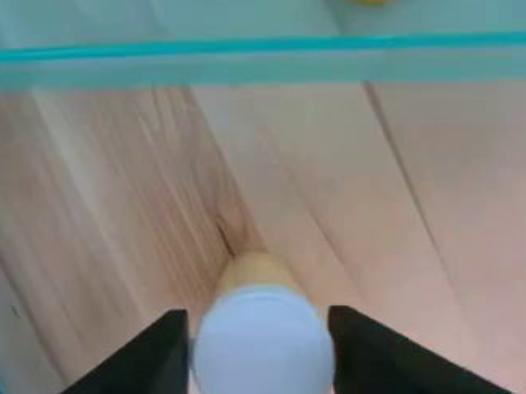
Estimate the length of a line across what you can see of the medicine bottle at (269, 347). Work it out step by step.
Real size ≈ 2.6 cm
Edge pixels: (204, 316), (333, 377)
Size in the image = sqrt((333 - 204)^2 + (377 - 316)^2) = 143 px
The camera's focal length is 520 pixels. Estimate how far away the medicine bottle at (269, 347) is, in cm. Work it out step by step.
Depth = focal length * real size / size in the image = 520 * 2.6 / 143 = 9.5 cm
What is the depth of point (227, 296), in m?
0.099
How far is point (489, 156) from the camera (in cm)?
14.7
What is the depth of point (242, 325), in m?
0.096
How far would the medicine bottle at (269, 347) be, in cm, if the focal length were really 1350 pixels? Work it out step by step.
Depth = focal length * real size / size in the image = 1350 * 2.6 / 143 = 24.5 cm
